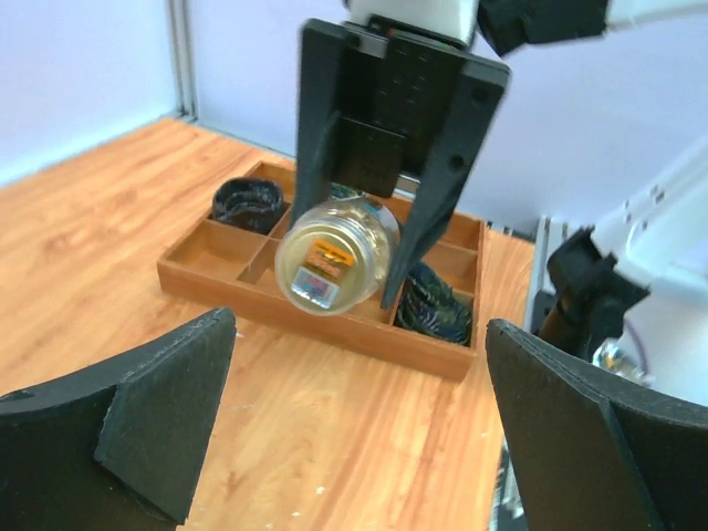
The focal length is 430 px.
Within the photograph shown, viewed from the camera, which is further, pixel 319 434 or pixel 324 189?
pixel 319 434

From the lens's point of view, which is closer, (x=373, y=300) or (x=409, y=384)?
(x=409, y=384)

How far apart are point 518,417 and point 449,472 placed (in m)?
0.30

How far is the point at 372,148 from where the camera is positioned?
247mm

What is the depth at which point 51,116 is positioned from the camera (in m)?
0.64

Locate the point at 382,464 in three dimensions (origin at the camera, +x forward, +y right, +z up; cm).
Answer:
(37.7, 1.9, -17.0)

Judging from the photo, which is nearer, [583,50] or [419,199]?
[419,199]

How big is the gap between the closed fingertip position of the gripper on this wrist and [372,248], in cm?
4.2

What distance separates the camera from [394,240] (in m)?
0.22

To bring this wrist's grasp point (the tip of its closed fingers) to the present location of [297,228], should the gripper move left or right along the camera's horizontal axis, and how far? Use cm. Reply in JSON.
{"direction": "left", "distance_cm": 2.5}

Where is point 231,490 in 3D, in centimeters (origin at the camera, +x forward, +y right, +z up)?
(34.1, -10.3, -17.6)

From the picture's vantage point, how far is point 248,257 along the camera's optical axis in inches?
20.85

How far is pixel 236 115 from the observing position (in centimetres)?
87.3

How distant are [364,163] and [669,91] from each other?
1.885ft

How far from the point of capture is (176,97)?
0.87 meters

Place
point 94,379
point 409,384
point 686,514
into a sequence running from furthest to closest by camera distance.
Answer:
1. point 409,384
2. point 94,379
3. point 686,514

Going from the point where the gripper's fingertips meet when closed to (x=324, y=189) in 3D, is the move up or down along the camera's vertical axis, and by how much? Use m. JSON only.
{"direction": "up", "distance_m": 0.064}

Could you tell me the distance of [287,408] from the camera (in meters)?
0.40

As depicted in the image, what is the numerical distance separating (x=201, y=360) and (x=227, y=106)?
856mm

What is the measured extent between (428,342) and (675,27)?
530 millimetres

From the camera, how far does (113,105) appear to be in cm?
73.7

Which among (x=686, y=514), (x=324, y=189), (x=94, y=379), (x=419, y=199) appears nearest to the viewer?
(x=686, y=514)

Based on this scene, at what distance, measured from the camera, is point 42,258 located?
0.49 m

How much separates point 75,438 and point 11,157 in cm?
72.9

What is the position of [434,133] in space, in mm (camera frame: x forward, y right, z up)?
(229, 39, 72)

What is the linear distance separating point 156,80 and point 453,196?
0.79 meters

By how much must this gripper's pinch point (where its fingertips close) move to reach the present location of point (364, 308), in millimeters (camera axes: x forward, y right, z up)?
(360, 5, -27)
